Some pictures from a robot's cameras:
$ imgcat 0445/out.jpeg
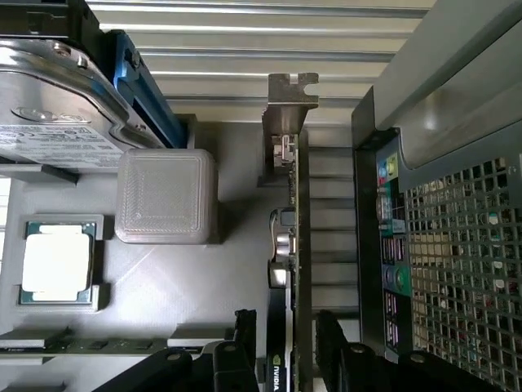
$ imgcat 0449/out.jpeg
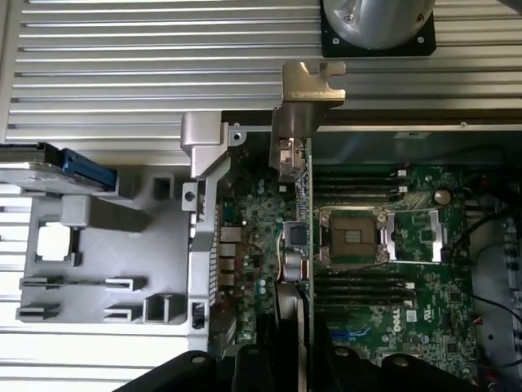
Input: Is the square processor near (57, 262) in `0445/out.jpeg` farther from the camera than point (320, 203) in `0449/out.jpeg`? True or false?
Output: False
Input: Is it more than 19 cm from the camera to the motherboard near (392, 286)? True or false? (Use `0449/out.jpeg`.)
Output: True
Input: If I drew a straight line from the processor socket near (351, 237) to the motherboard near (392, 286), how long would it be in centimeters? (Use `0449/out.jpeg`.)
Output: 7.4 cm
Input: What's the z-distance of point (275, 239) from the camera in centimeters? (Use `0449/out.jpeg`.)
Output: 40.3 cm
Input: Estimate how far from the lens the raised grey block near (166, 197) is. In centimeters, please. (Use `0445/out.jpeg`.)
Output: 9.3 cm
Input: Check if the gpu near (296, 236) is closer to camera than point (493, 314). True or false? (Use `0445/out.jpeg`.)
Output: False
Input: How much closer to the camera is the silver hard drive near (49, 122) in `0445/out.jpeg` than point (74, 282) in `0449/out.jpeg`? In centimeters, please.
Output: 28.3 cm
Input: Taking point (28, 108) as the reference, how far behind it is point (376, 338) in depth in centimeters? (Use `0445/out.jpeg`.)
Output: 9.2 cm
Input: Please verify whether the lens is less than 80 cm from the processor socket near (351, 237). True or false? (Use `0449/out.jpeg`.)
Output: True
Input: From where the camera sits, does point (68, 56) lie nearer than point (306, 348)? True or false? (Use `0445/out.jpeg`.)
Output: True
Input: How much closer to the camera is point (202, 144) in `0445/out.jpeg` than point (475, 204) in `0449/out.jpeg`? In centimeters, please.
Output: 16.6 cm
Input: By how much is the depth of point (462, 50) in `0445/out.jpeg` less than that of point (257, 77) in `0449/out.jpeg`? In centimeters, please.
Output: 34.6 cm
